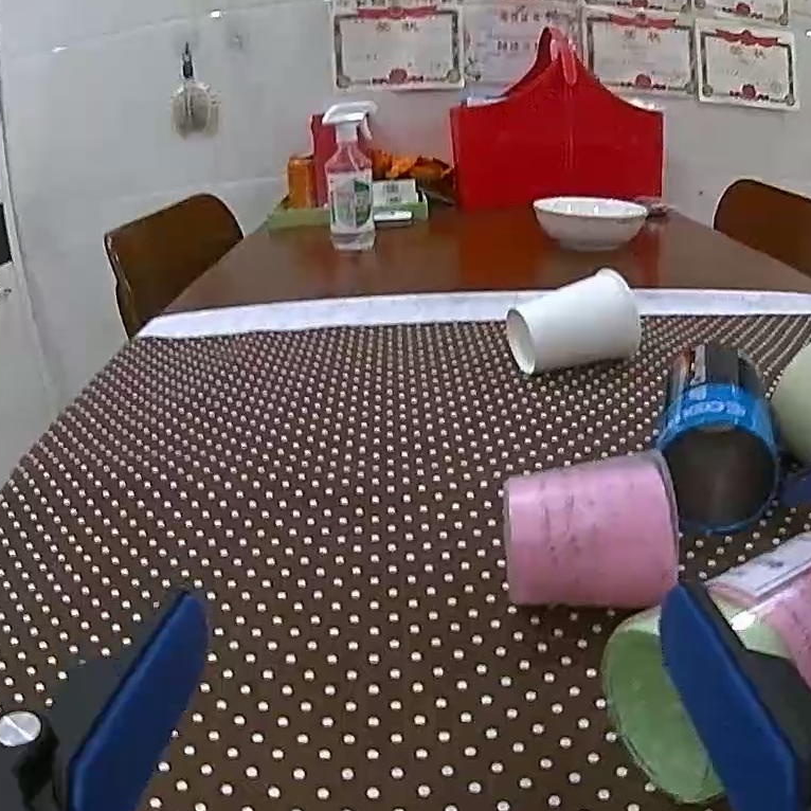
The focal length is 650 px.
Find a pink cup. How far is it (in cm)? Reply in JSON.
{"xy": [588, 532], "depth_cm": 24.9}
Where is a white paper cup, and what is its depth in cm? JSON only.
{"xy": [573, 320], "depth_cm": 47.7}
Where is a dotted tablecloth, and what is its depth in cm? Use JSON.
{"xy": [318, 558], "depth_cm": 31.4}
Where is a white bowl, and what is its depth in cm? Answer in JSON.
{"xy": [588, 222], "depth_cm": 85.1}
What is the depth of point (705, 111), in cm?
131.8
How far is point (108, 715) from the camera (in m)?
0.076
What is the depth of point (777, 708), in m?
0.075
